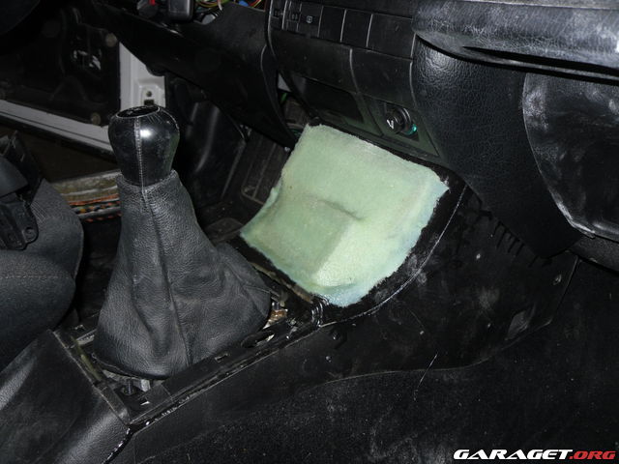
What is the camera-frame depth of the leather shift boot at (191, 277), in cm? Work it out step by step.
Edges: (173, 171), (173, 374)
Real size across the line of sight ≈ 16.9 cm
Apparent size = 374 − 171 = 203 px
Focal length ≈ 630 px
Depth = focal length × real size ÷ apparent size = 630 × 16.9 ÷ 203 = 52.4 cm
